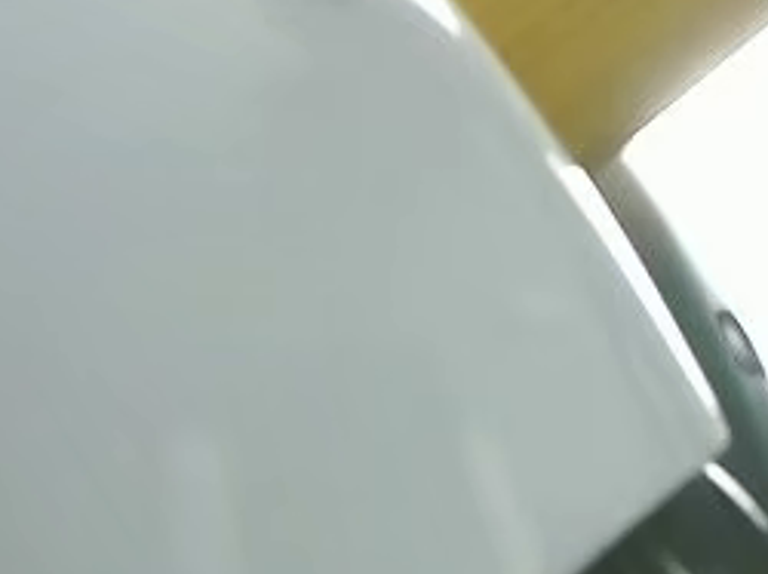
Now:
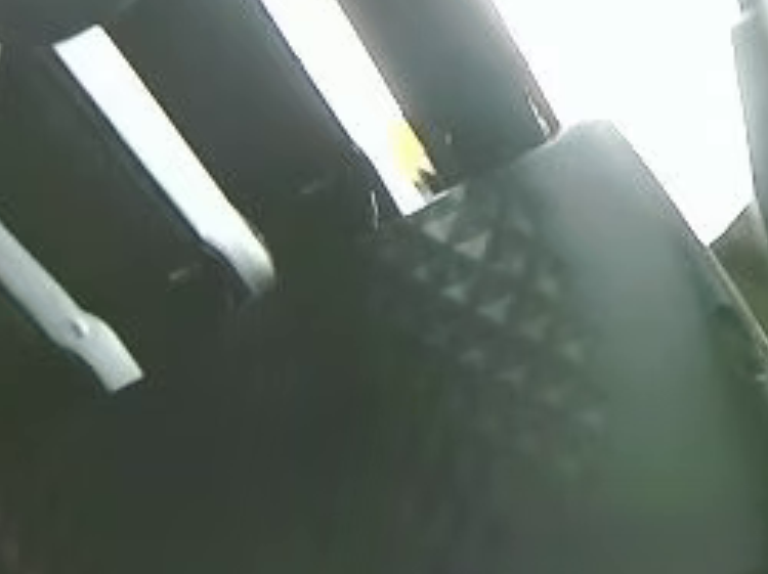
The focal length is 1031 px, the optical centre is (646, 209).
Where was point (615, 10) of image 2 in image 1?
out of view
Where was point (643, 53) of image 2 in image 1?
out of view
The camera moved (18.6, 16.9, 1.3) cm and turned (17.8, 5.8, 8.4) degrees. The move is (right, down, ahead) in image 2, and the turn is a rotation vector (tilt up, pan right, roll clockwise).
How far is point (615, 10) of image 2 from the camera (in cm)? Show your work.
Match in image 1: out of view, so can't triangulate
Depth ≈ 59.0 cm
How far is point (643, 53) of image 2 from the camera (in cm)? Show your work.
Match in image 1: out of view, so can't triangulate
Depth ≈ 61.8 cm
